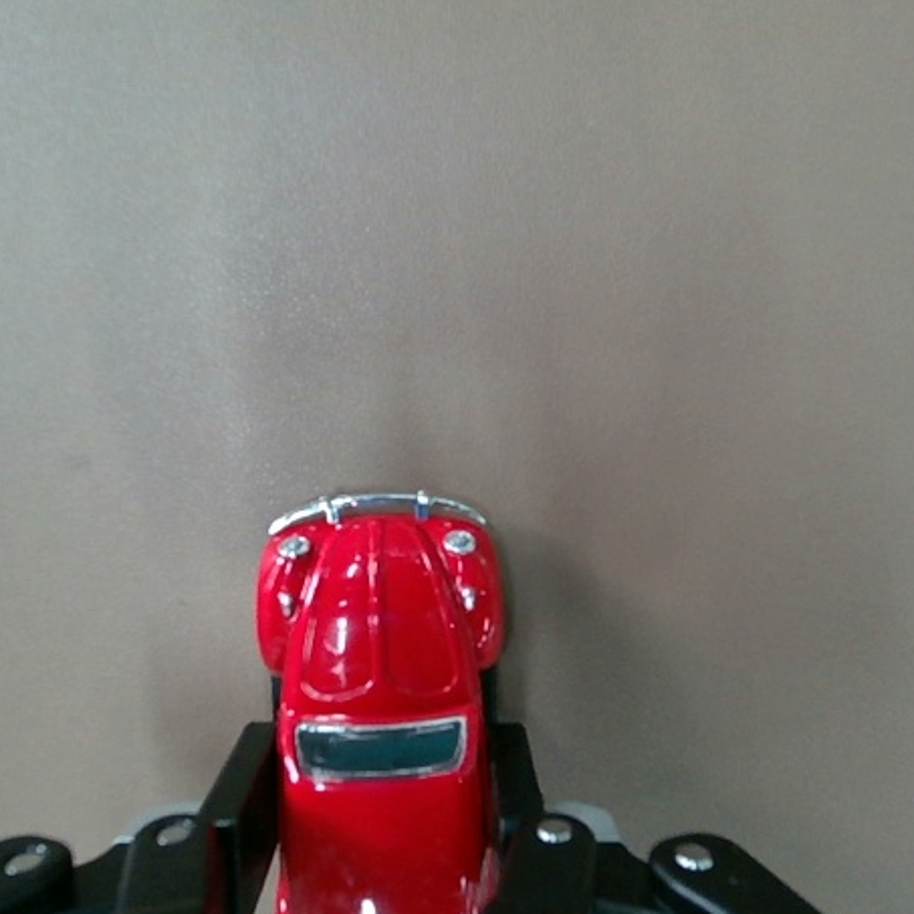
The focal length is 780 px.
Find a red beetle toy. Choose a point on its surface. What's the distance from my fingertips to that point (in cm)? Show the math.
Where the fingertips would meet: pixel (382, 764), depth ≈ 16.4 cm
Red beetle toy: pixel (378, 610), depth ≈ 13.7 cm
Ahead = object depth − fingertip depth = 13.7 − 16.4 = -2.7 cm
Right of the fingertips ≈ 0.1 cm
Down from the fingertips ≈ -3.7 cm
Straight-line distance = √(ahead² + right² + down²) = √((-2.7)² + 0.1² + (-3.7)²) = 4.6 cm
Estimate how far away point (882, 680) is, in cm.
16.9
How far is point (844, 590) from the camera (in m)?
0.167
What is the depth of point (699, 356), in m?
0.162
